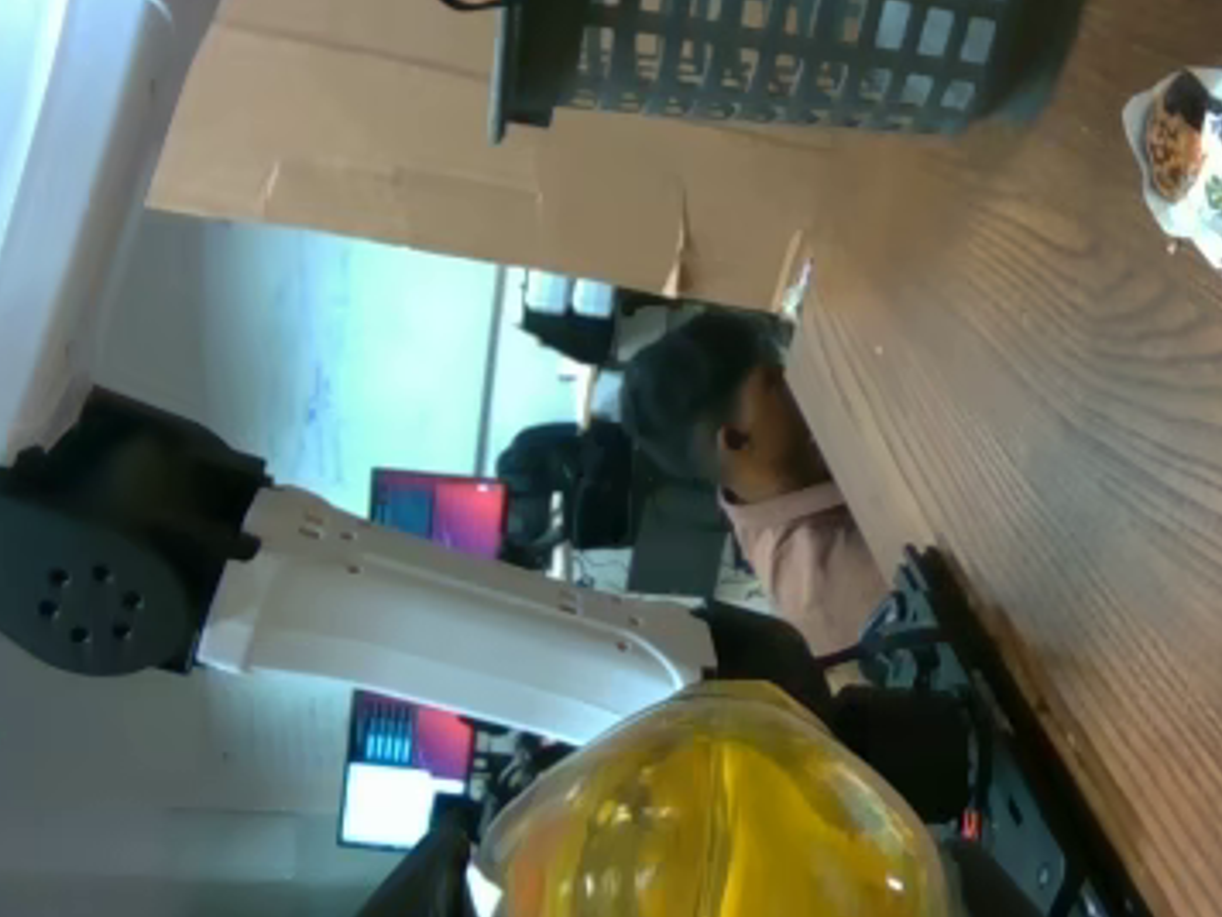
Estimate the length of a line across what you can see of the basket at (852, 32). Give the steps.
Actual span ≈ 24.6 cm
Edge pixels: (515, 6), (1027, 2)
Apparent span = √((1027 - 515)² + (6 - 2)²) = 512 px
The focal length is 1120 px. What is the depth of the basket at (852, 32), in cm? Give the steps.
Depth = focal length · actual span / apparent span = 1120 · 24.6 / 512 = 53.8 cm
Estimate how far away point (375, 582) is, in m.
0.43
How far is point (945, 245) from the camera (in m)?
0.70
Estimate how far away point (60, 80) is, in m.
0.33
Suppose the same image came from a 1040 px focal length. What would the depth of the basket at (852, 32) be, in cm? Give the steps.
Depth = focal length · actual span / apparent span = 1040 · 24.6 / 512 = 50.0 cm
